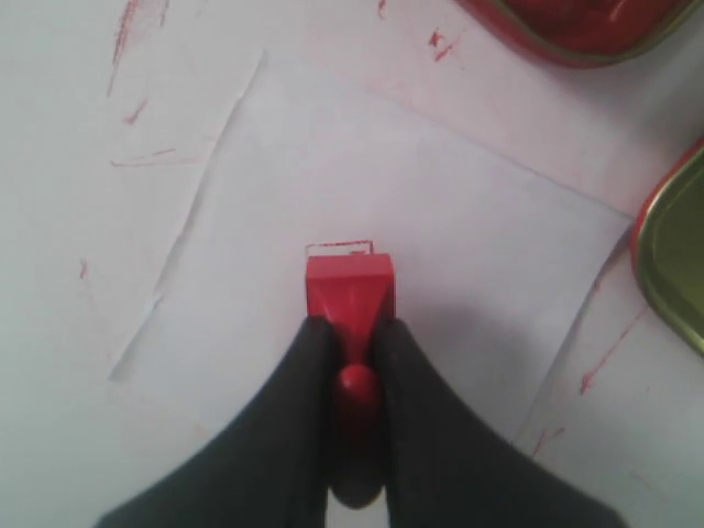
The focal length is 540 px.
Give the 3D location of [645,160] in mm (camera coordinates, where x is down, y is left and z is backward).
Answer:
(-23, -86, -160)

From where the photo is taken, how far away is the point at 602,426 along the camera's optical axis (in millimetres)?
172

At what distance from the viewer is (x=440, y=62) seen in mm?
158

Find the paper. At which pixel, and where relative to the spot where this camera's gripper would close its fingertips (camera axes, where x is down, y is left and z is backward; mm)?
(462, 253), offset (-27, -35, -46)

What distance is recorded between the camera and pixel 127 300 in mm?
170

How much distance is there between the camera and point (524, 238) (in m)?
0.165

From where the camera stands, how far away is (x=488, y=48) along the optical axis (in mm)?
157

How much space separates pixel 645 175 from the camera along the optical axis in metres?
0.160

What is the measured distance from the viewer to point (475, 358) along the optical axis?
17.0 cm

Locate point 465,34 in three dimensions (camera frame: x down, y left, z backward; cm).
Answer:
(-5.8, -3.3, -15.7)

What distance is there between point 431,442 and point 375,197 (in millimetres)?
98

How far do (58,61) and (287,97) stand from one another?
0.222 feet

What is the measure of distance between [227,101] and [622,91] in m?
0.115

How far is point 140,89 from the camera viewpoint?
16.1 cm

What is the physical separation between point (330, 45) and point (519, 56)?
5.5 centimetres

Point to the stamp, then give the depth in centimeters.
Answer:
(348, 288), 11.9 centimeters
